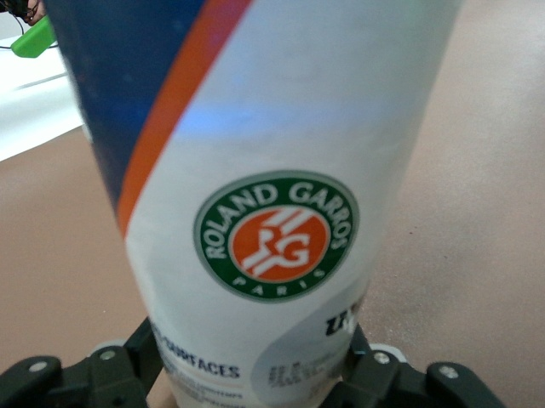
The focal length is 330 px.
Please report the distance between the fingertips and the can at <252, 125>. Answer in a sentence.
Measured at the fingertips, my distance to the can at <252, 125> is 13.5 cm.

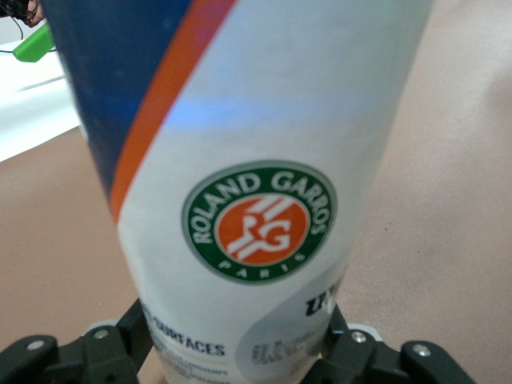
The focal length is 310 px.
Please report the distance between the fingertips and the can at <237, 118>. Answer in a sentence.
Measured at the fingertips, my distance to the can at <237, 118> is 13.4 cm.

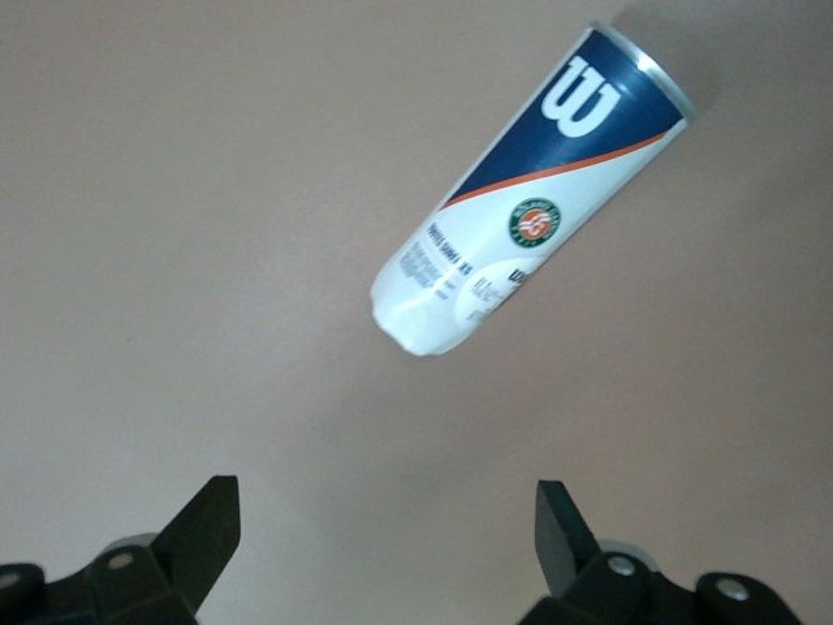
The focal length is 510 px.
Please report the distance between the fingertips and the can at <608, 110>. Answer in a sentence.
Measured at the fingertips, my distance to the can at <608, 110> is 21.2 cm.

